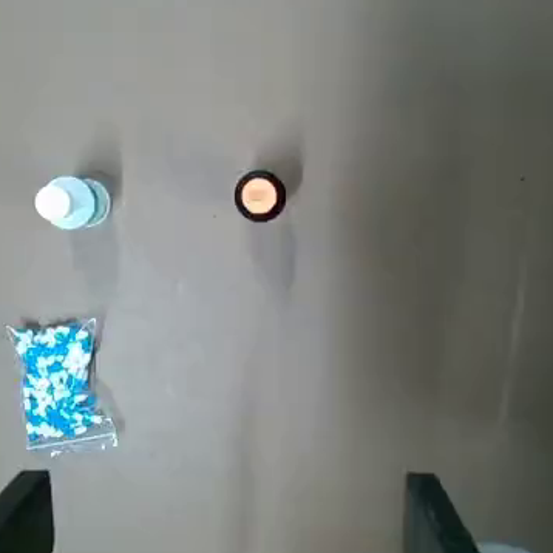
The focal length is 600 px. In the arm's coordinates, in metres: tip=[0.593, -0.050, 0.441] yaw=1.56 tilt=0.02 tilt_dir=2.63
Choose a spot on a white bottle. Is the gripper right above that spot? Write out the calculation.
White bottle: at (73, 203)
Going straight down, the gripper lands at: (259, 289)
Error right in the picture ~ -0.155 m
Error up in the picture ~ 0.084 m
Picture right, in the arm's axes = (cos(yaw), sin(yaw)) = (cos(1.56), sin(1.56)) = (0.011, 1.000)
Picture up, in the arm's axes = (-sin(yaw), cos(yaw)) = (-1.000, 0.011)
Move = error right * picture right + error up * picture up = -0.155 * (0.011, 1.000) + 0.084 * (-1.000, 0.011) = (-0.086, -0.154) m
Target = tip + move = (0.593, -0.050) + (-0.086, -0.154) = (0.507, -0.204) m
Length of the move = sqrt((-0.086)**2 + (-0.154)**2) = 0.176 m
Lined up (within 0.02 m)? 0.176 >= 0.02, so no
